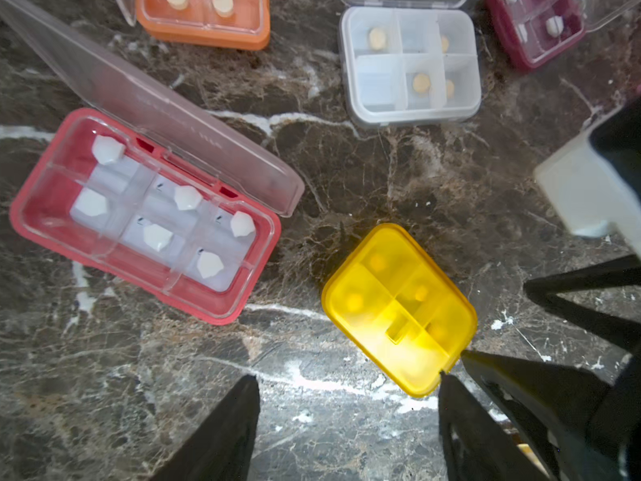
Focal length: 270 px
What planar nudge makes the fingers point straight at the white pillbox at column 410, row 64 in metres? Positive means left and up.
(-0.041, 0.103)
Tool tip moves 0.05 metres along its heading. Still short of the red pillbox at column 142, row 230 afterwards? Return a boolean.
true
Am I, at my fingertips, closer than 0.05 metres to the yellow pillbox at column 399, row 308? Return a boolean.
false
I'm aiming for the red pillbox at column 142, row 230: left or right from here?
left
